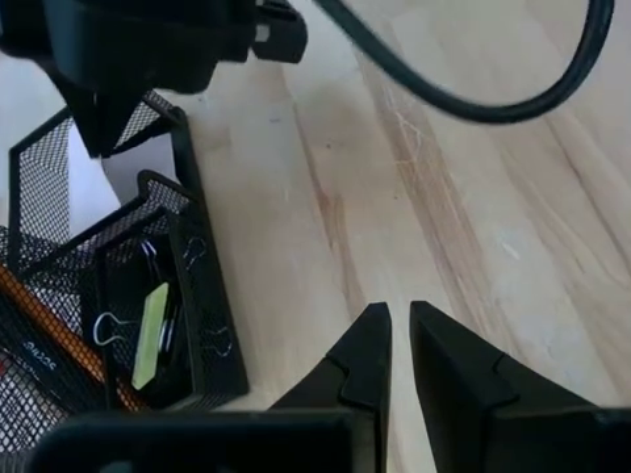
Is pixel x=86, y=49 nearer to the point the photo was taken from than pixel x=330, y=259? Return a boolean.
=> true
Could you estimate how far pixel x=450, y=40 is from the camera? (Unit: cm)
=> 22.3
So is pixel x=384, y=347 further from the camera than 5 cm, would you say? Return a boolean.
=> true
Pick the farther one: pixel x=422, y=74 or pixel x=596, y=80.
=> pixel x=422, y=74
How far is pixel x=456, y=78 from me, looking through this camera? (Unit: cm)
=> 21.3
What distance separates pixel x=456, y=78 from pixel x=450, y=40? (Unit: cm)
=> 2.6
